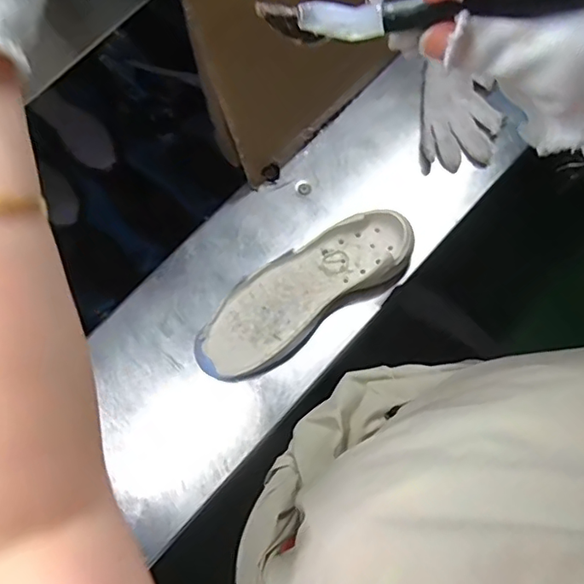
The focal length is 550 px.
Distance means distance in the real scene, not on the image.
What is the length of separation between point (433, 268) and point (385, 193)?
0.668 ft

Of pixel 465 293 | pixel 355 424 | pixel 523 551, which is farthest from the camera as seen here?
pixel 465 293

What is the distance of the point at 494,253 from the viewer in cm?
49.1

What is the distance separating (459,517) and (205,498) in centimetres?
44.4

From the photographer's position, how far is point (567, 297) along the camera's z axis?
46.5 cm

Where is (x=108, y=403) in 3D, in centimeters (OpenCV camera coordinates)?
(-21.1, 12.9, 64.2)

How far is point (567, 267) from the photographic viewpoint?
454 mm

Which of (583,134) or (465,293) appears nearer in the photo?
(583,134)

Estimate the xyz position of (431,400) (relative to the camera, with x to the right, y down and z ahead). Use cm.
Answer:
(8.6, 6.7, 33.8)

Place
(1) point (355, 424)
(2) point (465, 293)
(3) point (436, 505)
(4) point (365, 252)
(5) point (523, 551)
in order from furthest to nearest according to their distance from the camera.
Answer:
1. (4) point (365, 252)
2. (2) point (465, 293)
3. (1) point (355, 424)
4. (3) point (436, 505)
5. (5) point (523, 551)

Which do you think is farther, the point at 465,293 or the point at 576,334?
the point at 465,293

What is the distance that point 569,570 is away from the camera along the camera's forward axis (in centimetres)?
17.8

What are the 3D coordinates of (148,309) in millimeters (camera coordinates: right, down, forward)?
(-173, 22, 671)

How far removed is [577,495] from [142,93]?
72.6 cm

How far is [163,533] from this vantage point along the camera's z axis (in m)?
0.599

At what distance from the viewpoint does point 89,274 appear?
741mm

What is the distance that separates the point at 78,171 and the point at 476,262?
54.0 centimetres

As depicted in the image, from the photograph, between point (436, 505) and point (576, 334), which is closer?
point (436, 505)

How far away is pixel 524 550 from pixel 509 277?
33.9 centimetres

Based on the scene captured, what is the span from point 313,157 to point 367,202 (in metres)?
0.096

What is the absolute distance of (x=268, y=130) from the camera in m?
0.659

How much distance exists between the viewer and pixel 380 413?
0.456 m

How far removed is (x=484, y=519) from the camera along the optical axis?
0.675 feet
